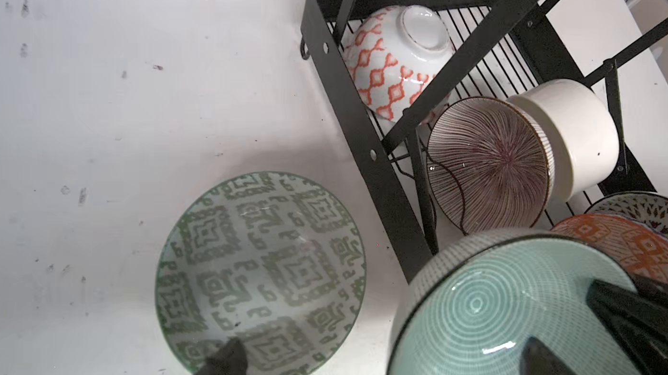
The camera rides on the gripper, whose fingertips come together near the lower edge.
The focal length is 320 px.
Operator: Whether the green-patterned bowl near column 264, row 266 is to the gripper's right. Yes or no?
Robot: no
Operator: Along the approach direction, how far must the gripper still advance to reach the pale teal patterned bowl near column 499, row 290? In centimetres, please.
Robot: 5.9 cm
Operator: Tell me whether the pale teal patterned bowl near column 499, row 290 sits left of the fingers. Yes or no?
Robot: no
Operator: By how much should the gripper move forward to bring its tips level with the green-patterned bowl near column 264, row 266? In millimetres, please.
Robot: 121 mm
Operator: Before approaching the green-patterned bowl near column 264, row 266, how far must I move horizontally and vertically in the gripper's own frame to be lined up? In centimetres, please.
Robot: left: 8.4 cm and down: 7.8 cm
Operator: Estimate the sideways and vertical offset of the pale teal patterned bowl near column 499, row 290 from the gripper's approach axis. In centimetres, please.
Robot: right: 6.2 cm and down: 3.8 cm
